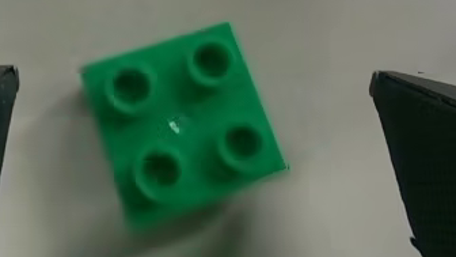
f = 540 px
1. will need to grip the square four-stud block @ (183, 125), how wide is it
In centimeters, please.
3.2 cm wide.
